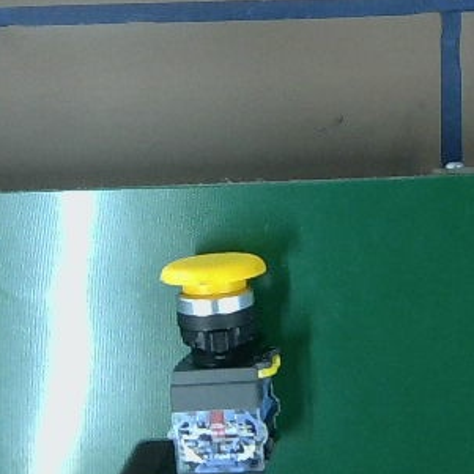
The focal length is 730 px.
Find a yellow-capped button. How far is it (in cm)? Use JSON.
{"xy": [221, 274], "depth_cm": 27.1}
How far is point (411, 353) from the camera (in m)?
0.286
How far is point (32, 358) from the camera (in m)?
0.297
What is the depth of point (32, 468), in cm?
29.6
